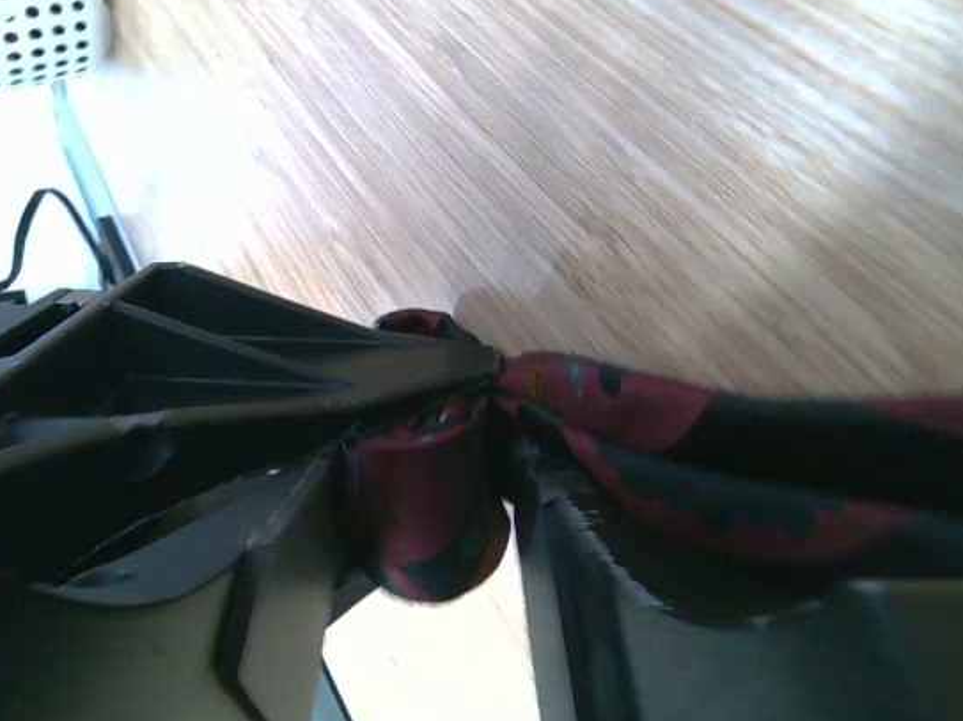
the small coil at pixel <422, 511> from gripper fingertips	0.9 inches
